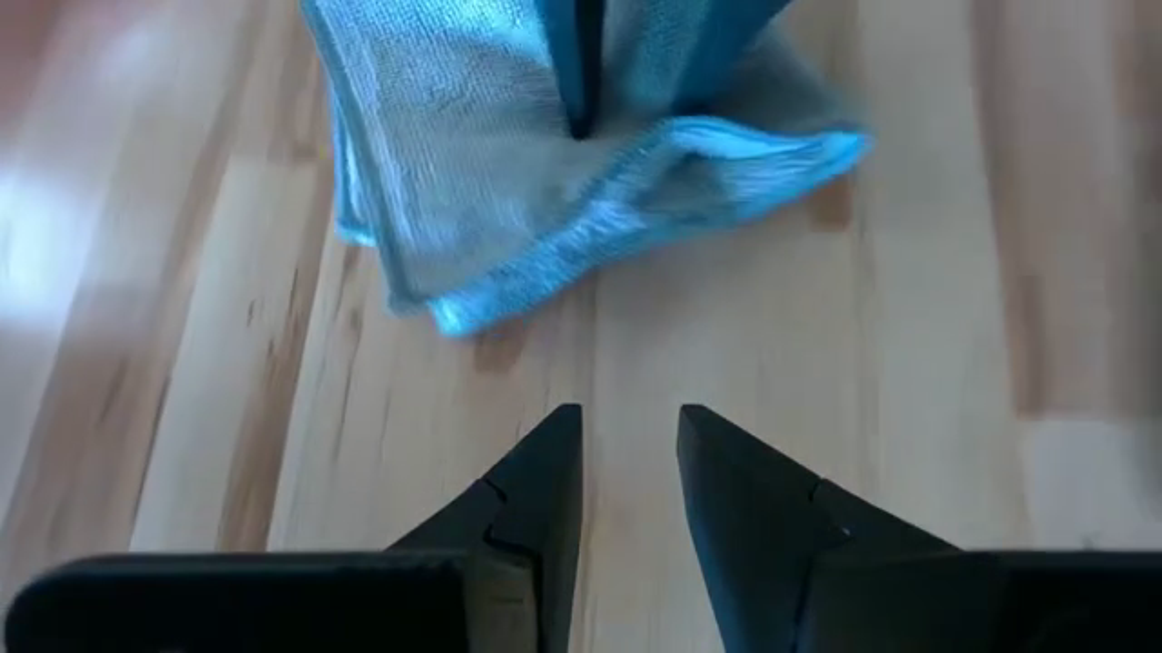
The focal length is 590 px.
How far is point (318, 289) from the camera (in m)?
0.20
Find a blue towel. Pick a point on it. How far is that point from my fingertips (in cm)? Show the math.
Where the fingertips would meet: at (640, 434), depth ≈ 11.0 cm
Blue towel: at (494, 205), depth ≈ 19.2 cm
Ahead = object depth − fingertip depth = 19.2 − 11.0 = 8.2 cm
Right of the fingertips ≈ -4.0 cm
Down from the fingertips ≈ -6.0 cm
Distance = √(ahead² + right² + down²) = √(8.2² + (-4.0)² + (-6.0)²) = 10.9 cm
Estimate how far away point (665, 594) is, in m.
0.17
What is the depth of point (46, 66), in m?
0.23
